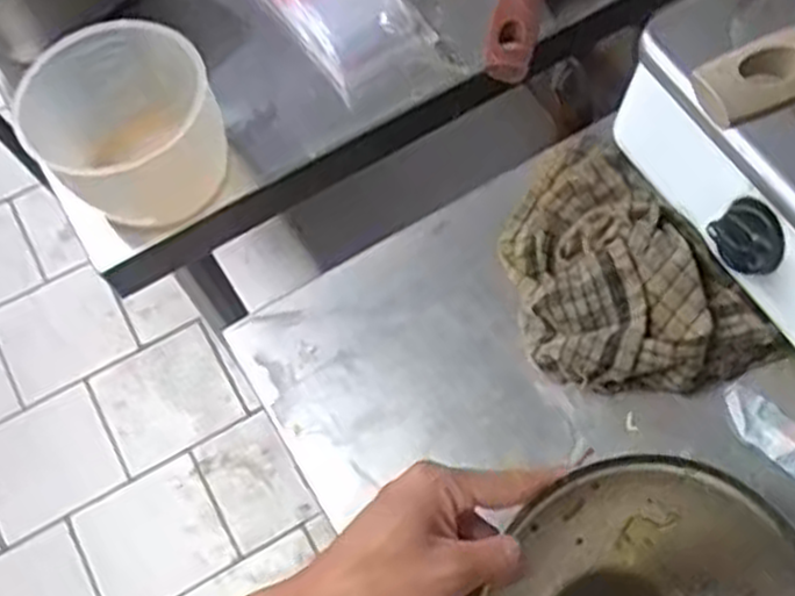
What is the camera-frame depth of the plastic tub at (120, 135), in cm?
62.7
